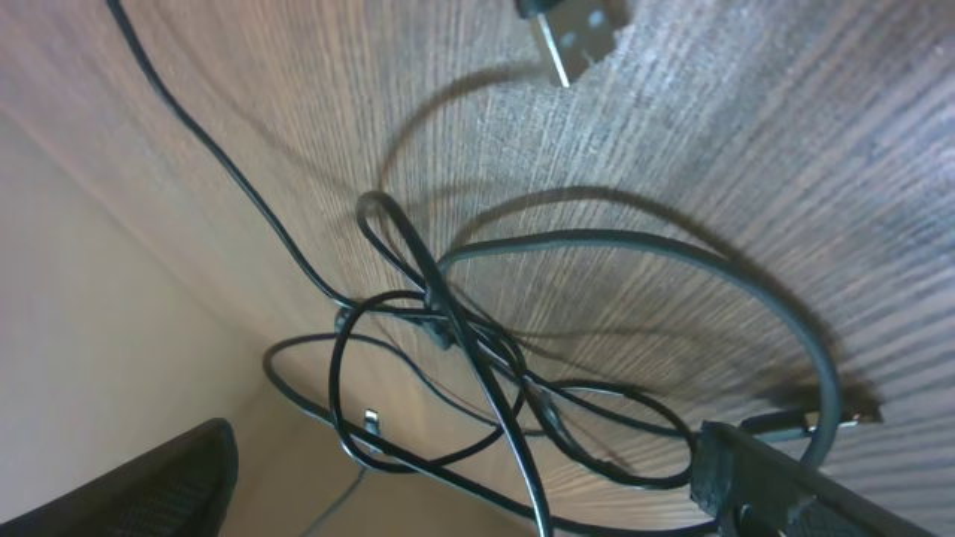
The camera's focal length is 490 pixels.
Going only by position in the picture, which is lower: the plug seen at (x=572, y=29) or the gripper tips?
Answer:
The gripper tips are lower in the picture.
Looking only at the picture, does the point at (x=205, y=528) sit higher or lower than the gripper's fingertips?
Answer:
In the picture, the point at (x=205, y=528) appears lower than the gripper's fingertips.
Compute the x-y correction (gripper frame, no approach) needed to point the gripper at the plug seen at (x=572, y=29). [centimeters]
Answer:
Move the gripper 1.7 cm right and 7.4 cm up.
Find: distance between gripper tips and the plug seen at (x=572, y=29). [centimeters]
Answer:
Around 7.8 cm, I'd say.
